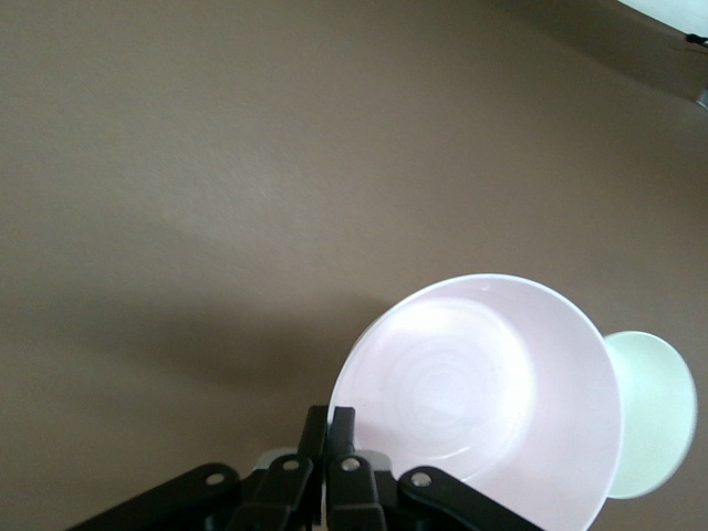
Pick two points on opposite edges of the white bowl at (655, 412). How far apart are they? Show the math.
Real span: about 12.4 cm
Edges: (650, 335), (654, 489)
Span in pixels = sqrt((654 - 650)^2 + (489 - 335)^2) = 154 px
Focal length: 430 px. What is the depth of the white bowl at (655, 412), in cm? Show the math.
Depth = focal length * real span / span in pixels = 430 * 12.4 / 154 = 34.6 cm
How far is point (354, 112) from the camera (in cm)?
29.1
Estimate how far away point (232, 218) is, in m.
0.274
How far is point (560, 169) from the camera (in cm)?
32.9
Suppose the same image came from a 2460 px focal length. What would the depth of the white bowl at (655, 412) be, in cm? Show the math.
Depth = focal length * real span / span in pixels = 2460 * 12.4 / 154 = 198.1 cm
